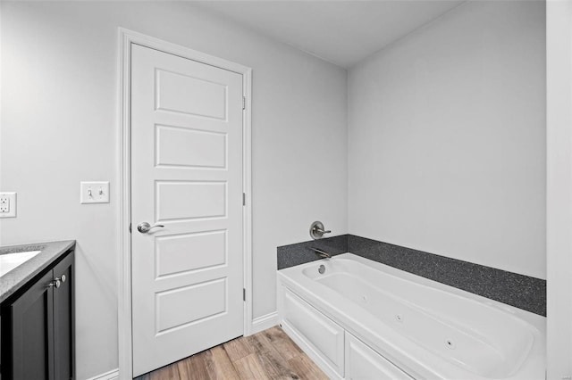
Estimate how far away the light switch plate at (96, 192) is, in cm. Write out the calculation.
Opposite edges: (79, 192), (109, 192)
Actual span ~ 17.4 cm
Span in the image = 109 - 79 = 30 px
Focal length ~ 250 px
Distance = focal length * actual span / span in the image = 250 * 17.4 / 30 = 145.0 cm
